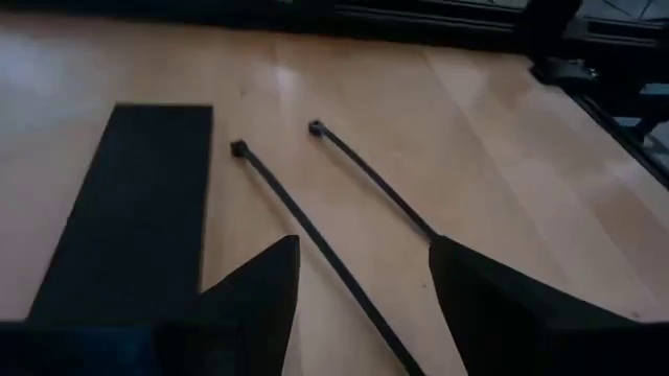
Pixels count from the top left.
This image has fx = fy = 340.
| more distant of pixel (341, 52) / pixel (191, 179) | pixel (341, 52) |
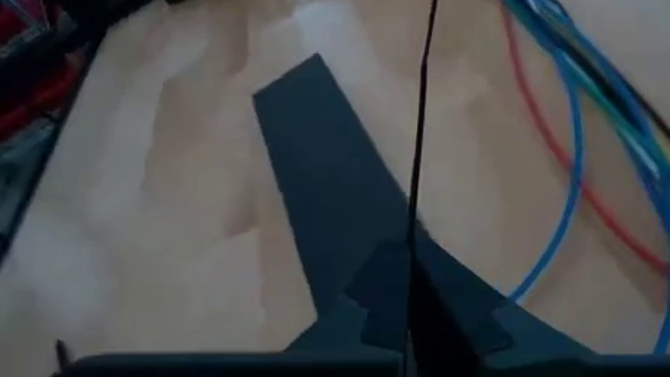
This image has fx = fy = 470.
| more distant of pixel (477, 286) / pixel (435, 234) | pixel (435, 234) |
